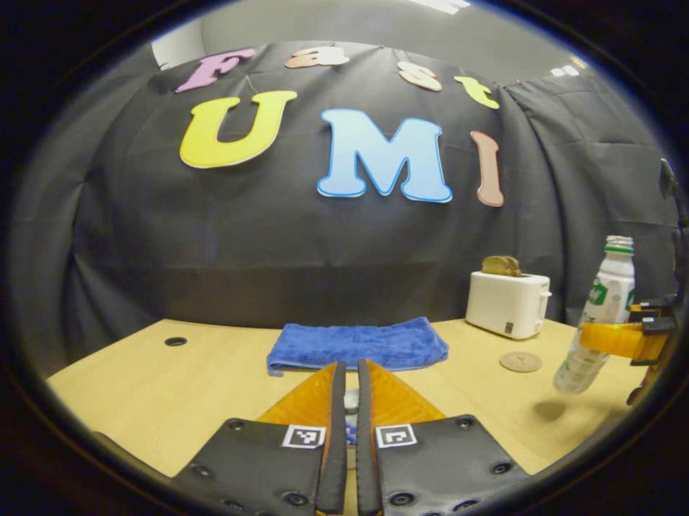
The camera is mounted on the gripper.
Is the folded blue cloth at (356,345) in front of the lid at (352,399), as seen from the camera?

No.

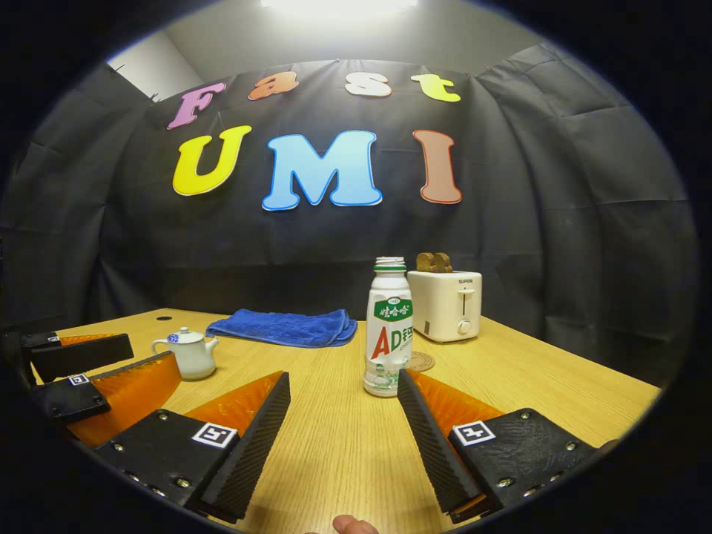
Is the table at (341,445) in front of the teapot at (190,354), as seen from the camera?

Yes.

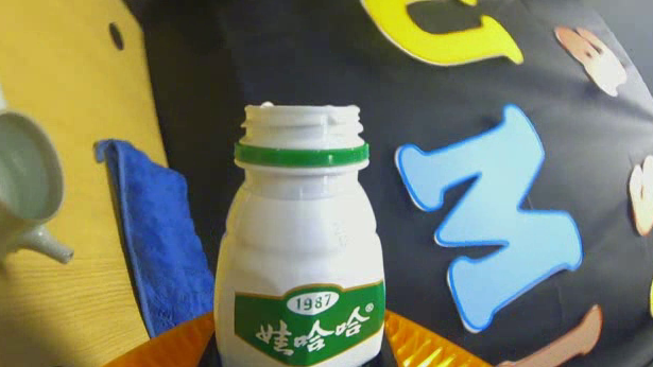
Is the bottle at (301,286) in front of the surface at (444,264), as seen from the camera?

Yes.

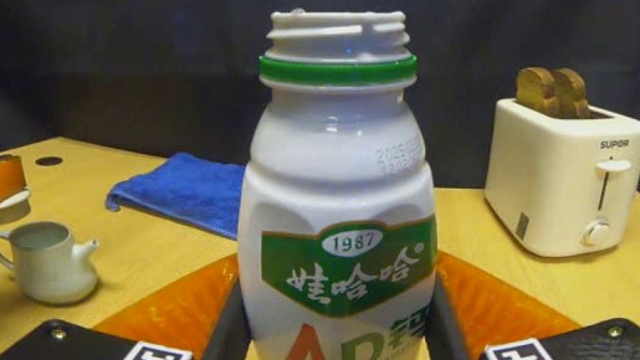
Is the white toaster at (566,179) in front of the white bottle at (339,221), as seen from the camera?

No.

